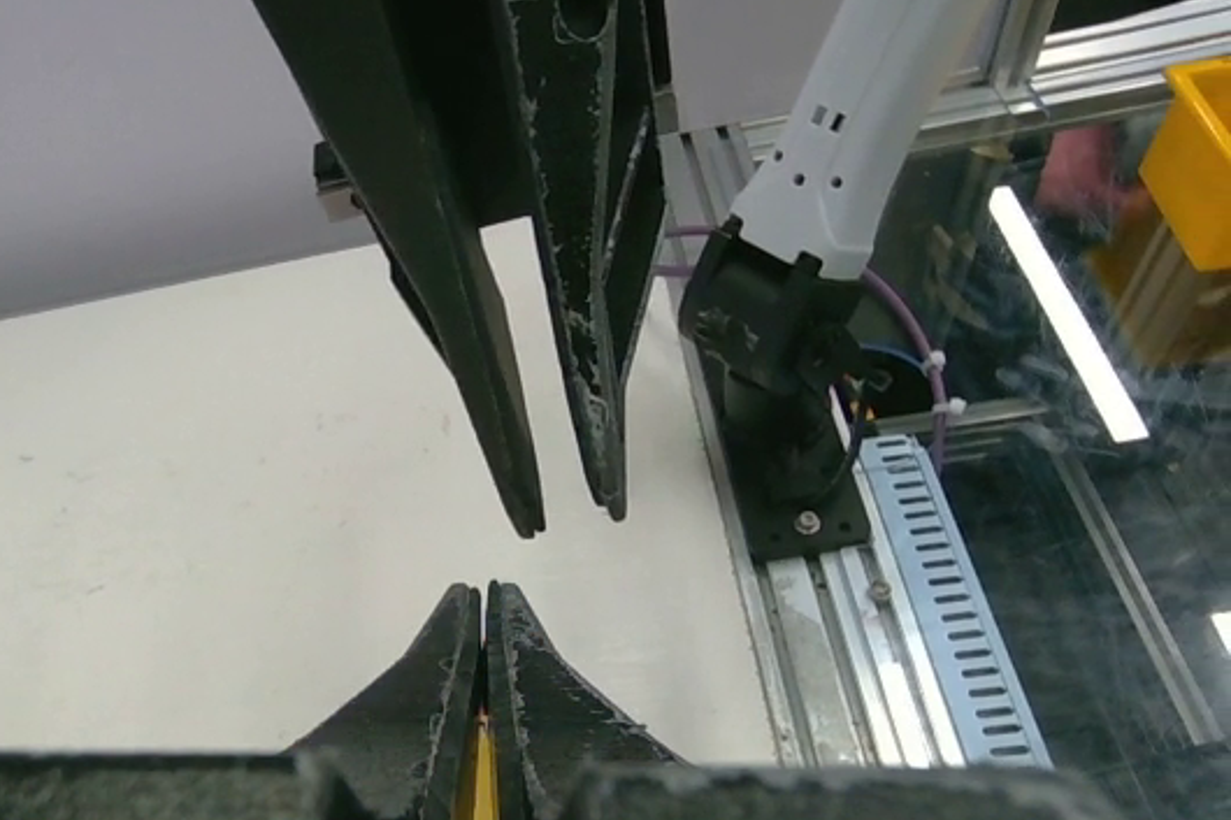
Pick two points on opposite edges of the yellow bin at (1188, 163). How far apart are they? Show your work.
True span ≈ 11.6 cm
Edge pixels: (1185, 66), (1185, 254)
Apparent span = 254 - 66 = 188 px
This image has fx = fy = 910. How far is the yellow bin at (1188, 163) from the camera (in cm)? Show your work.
Distance from the camera = focal length × true span / apparent span = 910 × 11.6 / 188 = 56.1 cm
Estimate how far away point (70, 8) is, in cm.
62.3
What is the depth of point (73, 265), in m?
0.817
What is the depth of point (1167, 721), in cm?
44.0
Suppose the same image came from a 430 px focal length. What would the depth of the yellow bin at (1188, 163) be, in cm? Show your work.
Distance from the camera = focal length × true span / apparent span = 430 × 11.6 / 188 = 26.5 cm
